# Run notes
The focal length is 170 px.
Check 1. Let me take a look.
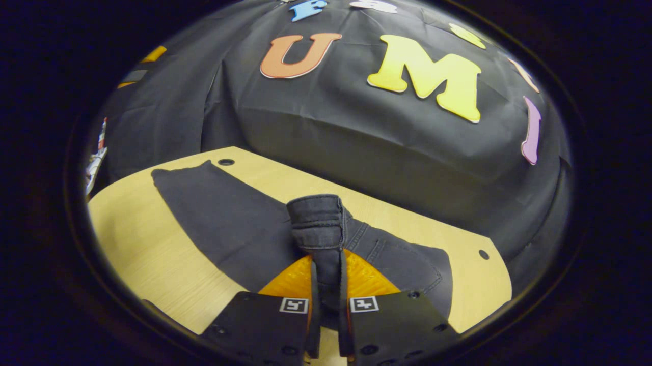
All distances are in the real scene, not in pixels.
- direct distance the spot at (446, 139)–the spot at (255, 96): 28.8 in
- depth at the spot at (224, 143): 25.9 in
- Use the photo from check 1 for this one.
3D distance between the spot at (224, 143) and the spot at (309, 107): 18.4 in
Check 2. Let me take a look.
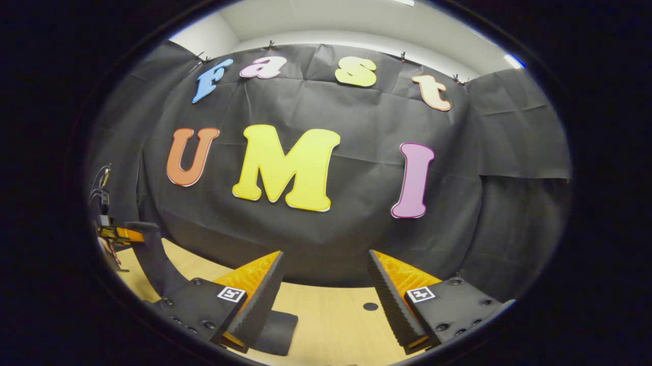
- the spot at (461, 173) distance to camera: 22.5 in
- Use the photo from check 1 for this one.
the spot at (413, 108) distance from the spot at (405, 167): 8.4 in
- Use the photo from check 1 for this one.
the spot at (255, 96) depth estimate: 21.2 in
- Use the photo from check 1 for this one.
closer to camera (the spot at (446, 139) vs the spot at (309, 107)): the spot at (446, 139)
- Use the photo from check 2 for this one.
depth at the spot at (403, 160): 21.9 in
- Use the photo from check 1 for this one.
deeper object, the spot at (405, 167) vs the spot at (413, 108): the spot at (405, 167)
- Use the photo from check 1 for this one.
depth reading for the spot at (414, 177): 18.9 in
